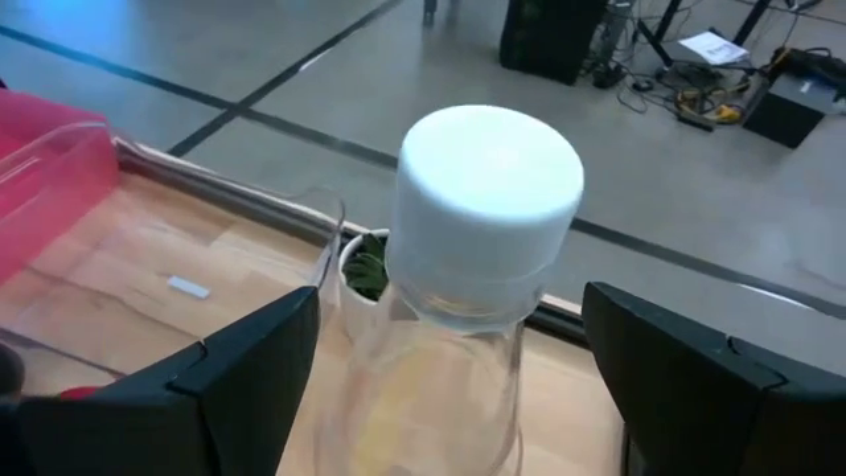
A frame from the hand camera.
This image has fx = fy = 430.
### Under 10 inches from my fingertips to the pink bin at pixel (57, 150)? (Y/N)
N

